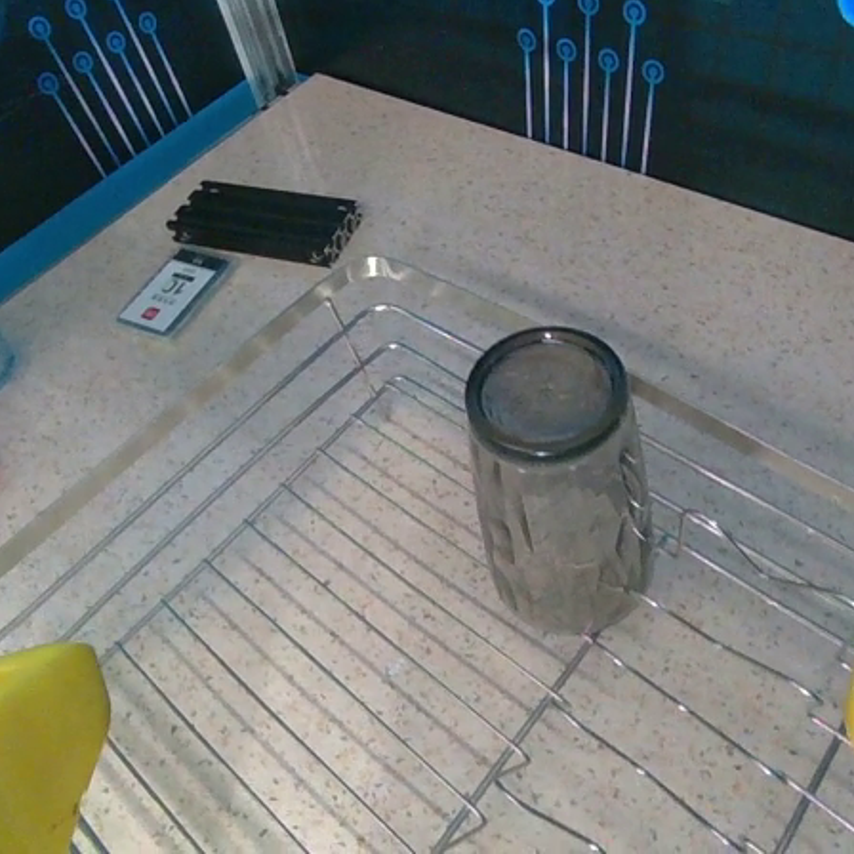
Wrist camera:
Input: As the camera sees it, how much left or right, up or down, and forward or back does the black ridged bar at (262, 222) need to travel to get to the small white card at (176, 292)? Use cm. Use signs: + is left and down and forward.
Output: [5.7, 6.1, -3.0]
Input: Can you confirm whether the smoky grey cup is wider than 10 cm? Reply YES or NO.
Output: NO
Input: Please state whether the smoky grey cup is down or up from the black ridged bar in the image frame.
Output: down
